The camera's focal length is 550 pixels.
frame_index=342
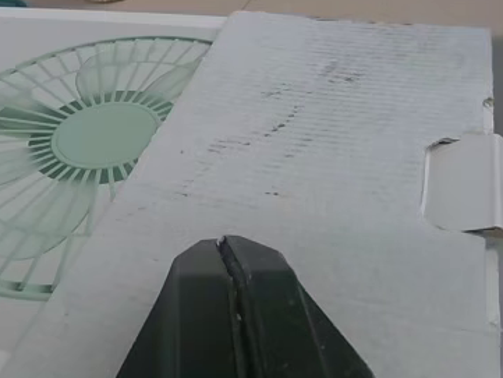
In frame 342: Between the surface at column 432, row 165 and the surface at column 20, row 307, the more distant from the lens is the surface at column 432, row 165.
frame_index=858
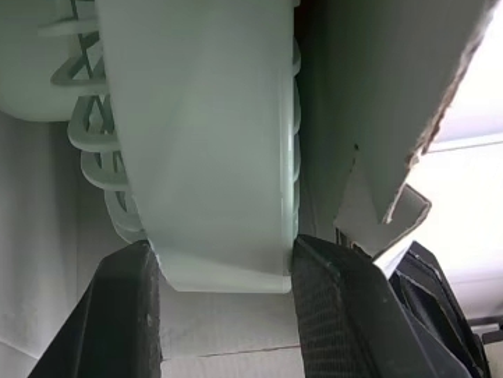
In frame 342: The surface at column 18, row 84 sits 17.1 centimetres from the camera.
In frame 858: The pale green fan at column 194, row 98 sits 7.2 centimetres from the camera.
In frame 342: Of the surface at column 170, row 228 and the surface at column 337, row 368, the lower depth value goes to the surface at column 337, row 368.
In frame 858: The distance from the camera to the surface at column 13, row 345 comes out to 11.9 centimetres.
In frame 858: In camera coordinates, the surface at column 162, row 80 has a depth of 7.1 centimetres.
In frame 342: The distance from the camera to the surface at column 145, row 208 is 12.3 centimetres.
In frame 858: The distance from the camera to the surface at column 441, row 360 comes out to 6.5 centimetres.
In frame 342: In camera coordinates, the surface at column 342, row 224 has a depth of 11.7 centimetres.
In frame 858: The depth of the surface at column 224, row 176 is 7.9 centimetres.
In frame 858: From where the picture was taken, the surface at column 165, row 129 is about 7.5 centimetres away.
